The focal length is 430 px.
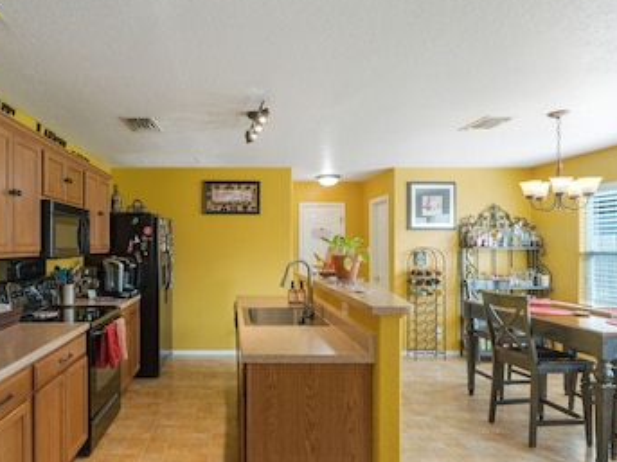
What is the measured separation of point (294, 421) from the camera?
6.54 feet

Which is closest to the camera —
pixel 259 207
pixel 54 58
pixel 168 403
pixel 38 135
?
pixel 54 58

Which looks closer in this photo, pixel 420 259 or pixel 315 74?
pixel 315 74

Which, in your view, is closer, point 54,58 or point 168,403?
point 54,58

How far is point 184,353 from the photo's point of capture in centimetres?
525

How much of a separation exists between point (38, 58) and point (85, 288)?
2.29 meters

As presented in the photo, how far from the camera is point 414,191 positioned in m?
5.87

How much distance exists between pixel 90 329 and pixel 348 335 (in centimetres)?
166

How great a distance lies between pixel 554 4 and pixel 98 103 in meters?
2.57

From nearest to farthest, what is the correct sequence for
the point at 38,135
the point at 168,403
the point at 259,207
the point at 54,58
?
the point at 54,58 → the point at 38,135 → the point at 168,403 → the point at 259,207

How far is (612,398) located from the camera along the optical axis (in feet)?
9.95

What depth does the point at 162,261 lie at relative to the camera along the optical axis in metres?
4.41

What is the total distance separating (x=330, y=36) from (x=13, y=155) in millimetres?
1875

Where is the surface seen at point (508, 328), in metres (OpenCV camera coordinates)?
(1.45, 0.75, 3.59)

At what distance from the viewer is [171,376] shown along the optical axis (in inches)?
173

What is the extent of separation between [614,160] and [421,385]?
2996mm

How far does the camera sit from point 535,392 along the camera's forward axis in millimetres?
3317

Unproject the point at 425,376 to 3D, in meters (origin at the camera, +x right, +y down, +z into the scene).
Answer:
(1.18, 1.58, 4.90)

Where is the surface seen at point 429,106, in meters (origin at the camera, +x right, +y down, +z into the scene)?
(0.81, -0.89, 3.34)

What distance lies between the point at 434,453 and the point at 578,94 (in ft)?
8.42

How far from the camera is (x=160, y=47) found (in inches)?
81.0

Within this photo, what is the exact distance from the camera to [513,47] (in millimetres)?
2398
